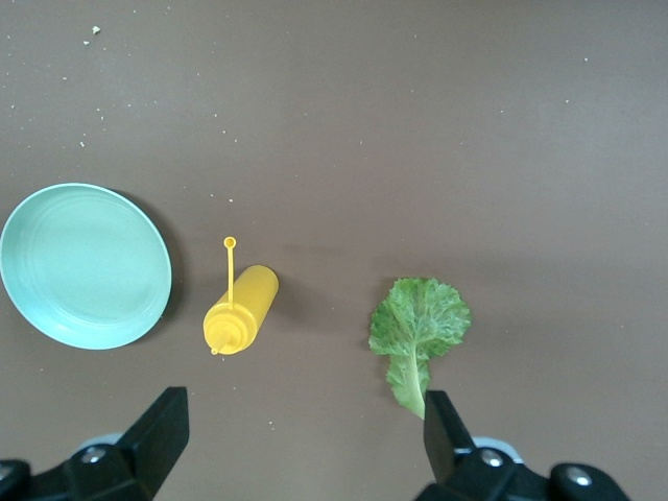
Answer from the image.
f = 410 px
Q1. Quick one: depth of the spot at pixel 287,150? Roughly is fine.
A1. 0.46 metres

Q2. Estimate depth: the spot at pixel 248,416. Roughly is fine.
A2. 0.53 metres

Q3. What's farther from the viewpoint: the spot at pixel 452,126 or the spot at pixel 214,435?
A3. the spot at pixel 214,435

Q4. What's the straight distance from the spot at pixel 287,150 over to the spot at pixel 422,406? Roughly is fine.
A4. 0.34 metres

